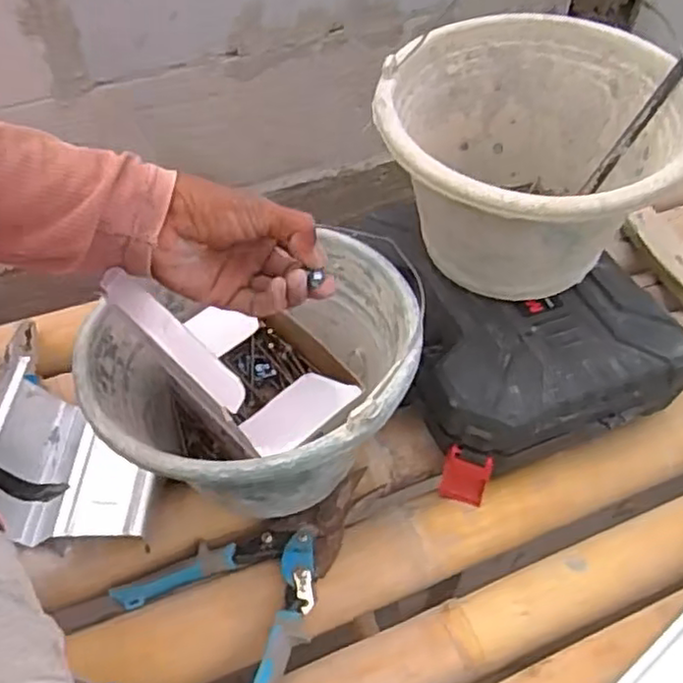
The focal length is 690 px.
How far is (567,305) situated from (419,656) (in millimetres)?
329

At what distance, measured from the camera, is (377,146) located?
3.229 feet

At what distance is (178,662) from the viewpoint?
51.4 cm

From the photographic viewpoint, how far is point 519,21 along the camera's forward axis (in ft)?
2.053

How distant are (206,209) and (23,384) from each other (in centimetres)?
30.1

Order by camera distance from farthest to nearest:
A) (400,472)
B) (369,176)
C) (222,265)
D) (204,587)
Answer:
1. (369,176)
2. (400,472)
3. (204,587)
4. (222,265)

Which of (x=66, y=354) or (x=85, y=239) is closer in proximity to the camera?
(x=85, y=239)

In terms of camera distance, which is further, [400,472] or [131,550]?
[400,472]

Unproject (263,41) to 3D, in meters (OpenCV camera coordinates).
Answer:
(-0.093, -0.357, 0.836)

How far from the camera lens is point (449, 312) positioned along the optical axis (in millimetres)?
631

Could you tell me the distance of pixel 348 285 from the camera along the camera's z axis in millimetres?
610

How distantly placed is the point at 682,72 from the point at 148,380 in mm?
506

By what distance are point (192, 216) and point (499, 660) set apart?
41.2 centimetres

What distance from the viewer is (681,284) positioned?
72.8 cm

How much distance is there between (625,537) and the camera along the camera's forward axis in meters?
0.601

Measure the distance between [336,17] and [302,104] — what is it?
0.352 ft

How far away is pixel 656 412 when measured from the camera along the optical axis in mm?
648

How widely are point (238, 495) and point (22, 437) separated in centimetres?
22.8

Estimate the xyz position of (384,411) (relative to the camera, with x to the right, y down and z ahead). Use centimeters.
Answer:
(2.9, 4.8, 46.6)

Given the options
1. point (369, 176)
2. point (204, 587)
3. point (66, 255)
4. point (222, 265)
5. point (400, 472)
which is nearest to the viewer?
point (66, 255)

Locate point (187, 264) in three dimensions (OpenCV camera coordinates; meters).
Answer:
(-0.103, -0.051, 0.460)

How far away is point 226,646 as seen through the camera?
52.4 cm

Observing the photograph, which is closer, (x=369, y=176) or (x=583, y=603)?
(x=583, y=603)
